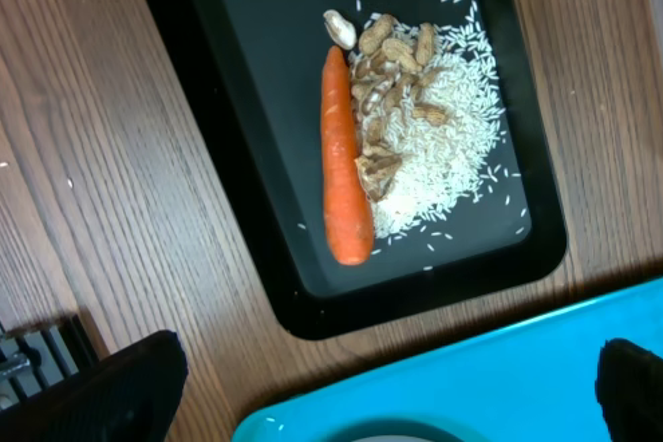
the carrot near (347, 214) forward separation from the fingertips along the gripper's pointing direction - 17 cm
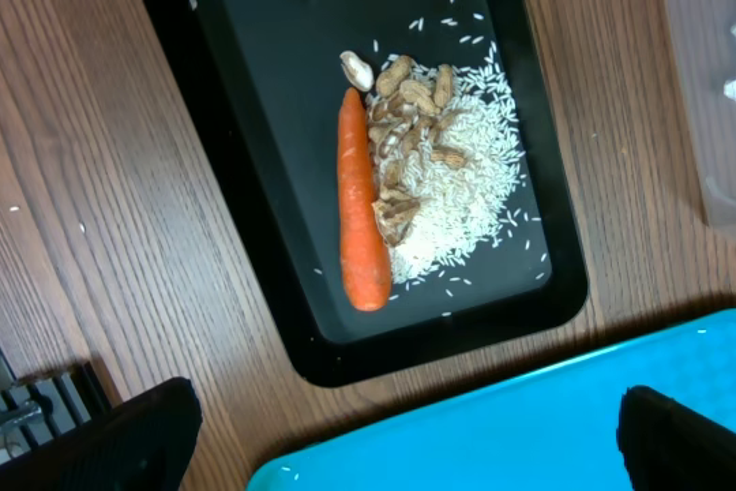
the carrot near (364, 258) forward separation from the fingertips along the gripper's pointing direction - 17 cm
